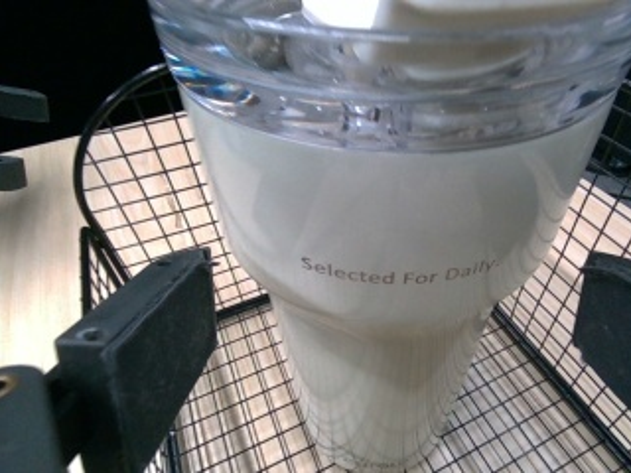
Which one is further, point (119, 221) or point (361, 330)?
point (119, 221)

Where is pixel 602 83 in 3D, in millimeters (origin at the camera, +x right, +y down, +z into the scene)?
(50, -26, 70)

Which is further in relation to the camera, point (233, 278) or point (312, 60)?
point (233, 278)

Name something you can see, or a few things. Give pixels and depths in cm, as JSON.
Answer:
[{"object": "tumbler", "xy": [379, 227], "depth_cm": 7.8}]

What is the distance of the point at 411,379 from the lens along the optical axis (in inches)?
5.13

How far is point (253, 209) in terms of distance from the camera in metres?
0.090

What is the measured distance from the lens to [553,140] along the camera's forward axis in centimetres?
7.1

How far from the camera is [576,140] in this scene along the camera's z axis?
75mm

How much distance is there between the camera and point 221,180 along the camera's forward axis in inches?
3.69

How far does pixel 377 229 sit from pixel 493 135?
26mm

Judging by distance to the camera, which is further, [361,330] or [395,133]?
[361,330]

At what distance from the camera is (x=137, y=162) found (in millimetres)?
434

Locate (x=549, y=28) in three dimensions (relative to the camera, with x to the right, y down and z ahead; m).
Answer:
(0.033, -0.030, 0.058)

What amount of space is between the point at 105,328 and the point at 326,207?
0.131 feet

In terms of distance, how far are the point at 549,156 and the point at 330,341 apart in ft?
0.244

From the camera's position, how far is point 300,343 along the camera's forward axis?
0.445 ft

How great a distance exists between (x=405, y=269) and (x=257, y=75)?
0.145 feet

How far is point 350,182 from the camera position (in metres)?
0.073
